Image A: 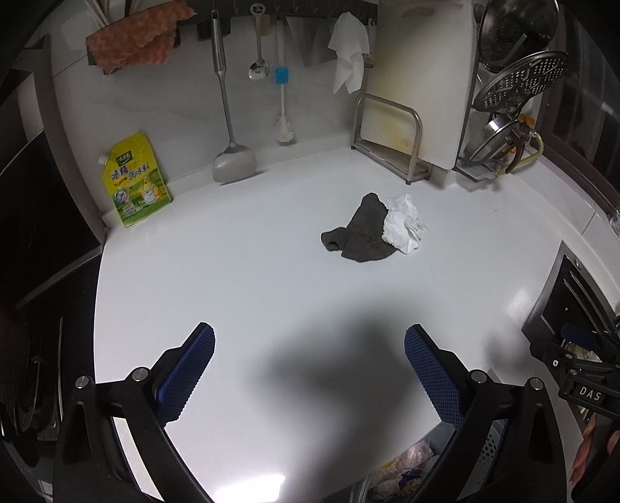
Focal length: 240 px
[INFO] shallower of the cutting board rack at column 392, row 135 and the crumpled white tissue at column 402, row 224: the crumpled white tissue
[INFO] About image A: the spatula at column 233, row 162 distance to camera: 427 millimeters
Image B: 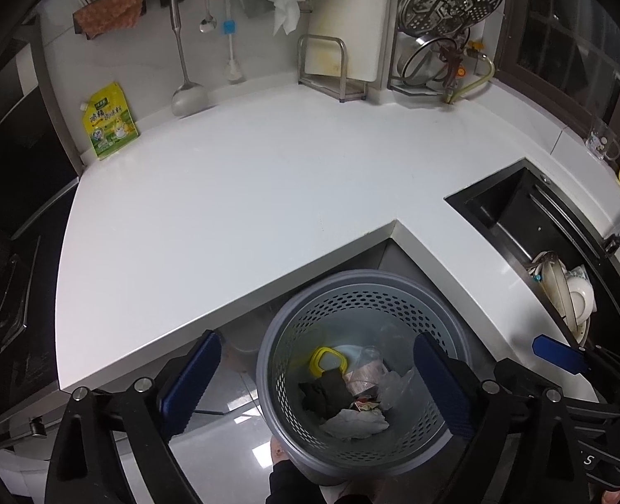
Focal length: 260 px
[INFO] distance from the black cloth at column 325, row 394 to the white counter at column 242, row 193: 375 millimeters
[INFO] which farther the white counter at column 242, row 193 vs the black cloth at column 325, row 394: the black cloth
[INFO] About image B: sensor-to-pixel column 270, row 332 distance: 288 millimeters
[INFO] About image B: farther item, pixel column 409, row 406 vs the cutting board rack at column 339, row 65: the cutting board rack at column 339, row 65
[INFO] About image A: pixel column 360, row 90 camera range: 486 millimeters
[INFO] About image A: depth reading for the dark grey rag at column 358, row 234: 339 millimeters
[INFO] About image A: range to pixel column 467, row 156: 417 millimeters
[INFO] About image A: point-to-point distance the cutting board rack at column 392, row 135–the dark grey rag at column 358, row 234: 298 millimeters
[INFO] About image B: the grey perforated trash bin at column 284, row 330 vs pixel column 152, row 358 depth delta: 83 millimeters
